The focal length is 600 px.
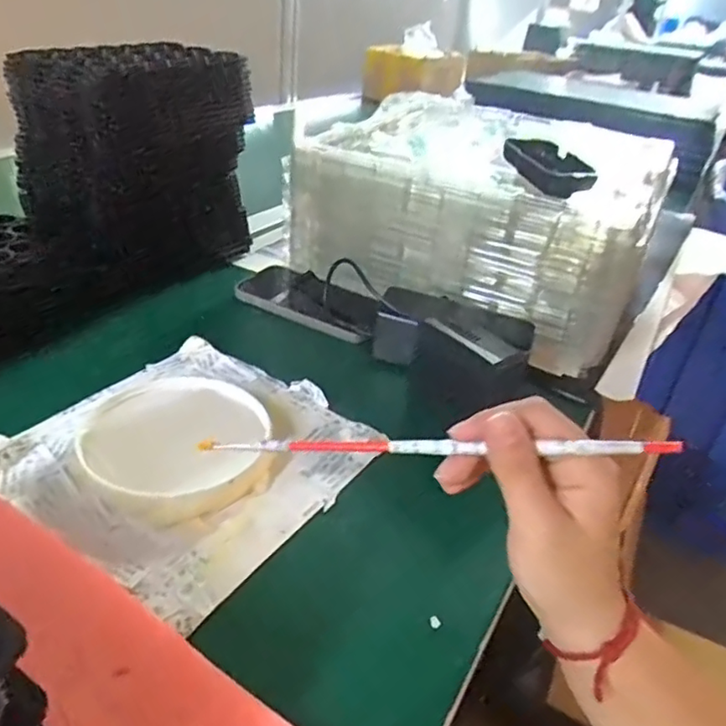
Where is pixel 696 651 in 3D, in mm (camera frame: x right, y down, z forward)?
(478, 414, 867)

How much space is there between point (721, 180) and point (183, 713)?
4.525 ft

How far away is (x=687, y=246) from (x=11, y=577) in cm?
95.0

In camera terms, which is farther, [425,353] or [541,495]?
[425,353]

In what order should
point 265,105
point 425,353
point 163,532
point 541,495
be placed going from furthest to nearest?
point 265,105
point 425,353
point 163,532
point 541,495

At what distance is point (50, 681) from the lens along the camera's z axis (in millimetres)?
262

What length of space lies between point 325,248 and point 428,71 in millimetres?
1356

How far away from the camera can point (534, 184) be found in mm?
545

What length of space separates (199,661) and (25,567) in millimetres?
102

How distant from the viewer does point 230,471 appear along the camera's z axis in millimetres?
389

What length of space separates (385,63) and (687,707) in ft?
4.994

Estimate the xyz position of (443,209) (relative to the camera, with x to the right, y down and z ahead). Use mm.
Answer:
(71, -135, 530)

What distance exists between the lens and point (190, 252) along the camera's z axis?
63.5cm

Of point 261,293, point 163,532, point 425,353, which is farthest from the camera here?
point 261,293

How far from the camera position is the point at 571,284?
508 millimetres

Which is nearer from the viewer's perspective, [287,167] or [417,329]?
[417,329]

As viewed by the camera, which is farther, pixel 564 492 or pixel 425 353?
pixel 425 353

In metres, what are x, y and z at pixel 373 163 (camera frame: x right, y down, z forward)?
(0.009, -0.179, 0.544)

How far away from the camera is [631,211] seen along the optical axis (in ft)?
1.625

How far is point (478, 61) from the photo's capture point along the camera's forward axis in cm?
186.6

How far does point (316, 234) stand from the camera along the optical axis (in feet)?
2.027

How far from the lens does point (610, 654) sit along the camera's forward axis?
0.281 metres

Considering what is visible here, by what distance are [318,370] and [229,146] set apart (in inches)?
9.86
